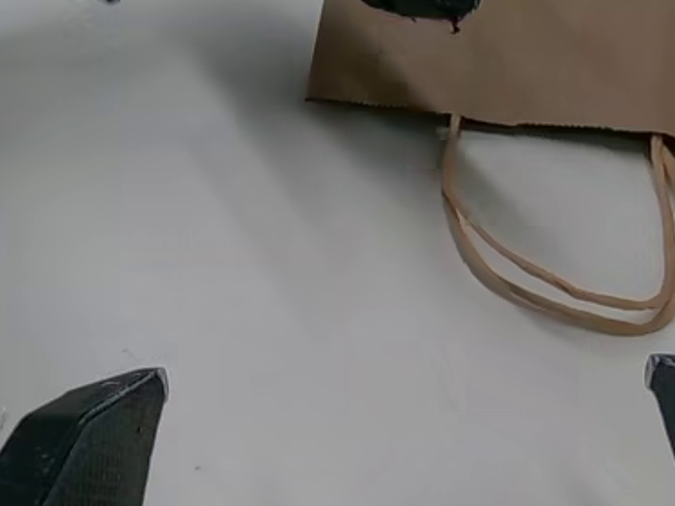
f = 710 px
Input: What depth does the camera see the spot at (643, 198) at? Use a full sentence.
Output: Along the camera's viewing axis, the spot at (643, 198) is 22.6 centimetres out.
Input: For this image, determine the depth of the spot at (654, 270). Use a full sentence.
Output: The spot at (654, 270) sits 21.0 centimetres from the camera.
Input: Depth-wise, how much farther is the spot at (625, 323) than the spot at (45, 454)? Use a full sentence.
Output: The camera's distance to the spot at (625, 323) is greater than its distance to the spot at (45, 454) by 13.3 centimetres.
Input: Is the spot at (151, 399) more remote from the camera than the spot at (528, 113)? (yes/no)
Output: No.
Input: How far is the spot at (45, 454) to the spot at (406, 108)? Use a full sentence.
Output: From the spot at (45, 454) to the spot at (406, 108) it is 20.6 centimetres.
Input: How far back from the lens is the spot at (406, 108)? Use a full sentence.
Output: The scene depth at the spot at (406, 108) is 25.5 centimetres.
